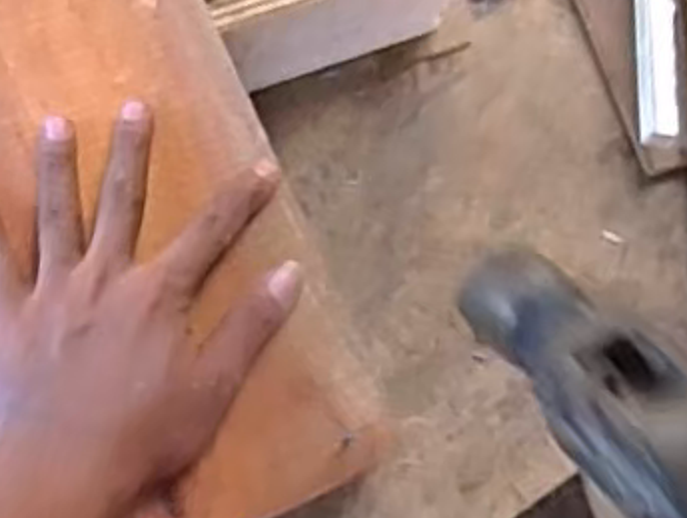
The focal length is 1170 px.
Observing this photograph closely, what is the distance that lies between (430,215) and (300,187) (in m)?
0.077

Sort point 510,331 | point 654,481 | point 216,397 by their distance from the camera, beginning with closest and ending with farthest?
1. point 654,481
2. point 510,331
3. point 216,397

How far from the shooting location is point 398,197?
0.693 metres

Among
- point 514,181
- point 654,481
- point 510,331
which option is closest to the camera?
point 654,481

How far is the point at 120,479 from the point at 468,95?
34.7 cm

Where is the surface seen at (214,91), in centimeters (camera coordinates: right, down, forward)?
(-6.4, -8.4, 58.0)

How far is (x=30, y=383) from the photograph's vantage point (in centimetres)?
50.2

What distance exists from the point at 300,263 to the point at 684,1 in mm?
313

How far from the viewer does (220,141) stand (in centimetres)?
57.2

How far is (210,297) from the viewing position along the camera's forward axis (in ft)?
1.781

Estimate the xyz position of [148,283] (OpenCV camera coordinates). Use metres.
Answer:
(-0.086, 0.011, 0.518)

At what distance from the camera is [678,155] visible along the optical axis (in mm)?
709

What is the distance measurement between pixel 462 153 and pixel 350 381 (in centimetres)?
20.9

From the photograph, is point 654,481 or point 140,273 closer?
point 654,481

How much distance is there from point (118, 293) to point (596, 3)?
15.02 inches

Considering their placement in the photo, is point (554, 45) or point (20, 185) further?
point (554, 45)

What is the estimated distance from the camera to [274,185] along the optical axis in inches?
22.14

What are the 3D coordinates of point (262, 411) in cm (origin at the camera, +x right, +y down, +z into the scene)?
(-3.7, 6.8, 53.3)

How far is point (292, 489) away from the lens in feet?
1.748

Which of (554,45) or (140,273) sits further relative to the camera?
(554,45)

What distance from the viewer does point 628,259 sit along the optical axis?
2.294ft

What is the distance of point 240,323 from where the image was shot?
53.3cm

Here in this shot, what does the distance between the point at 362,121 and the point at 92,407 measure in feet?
0.942
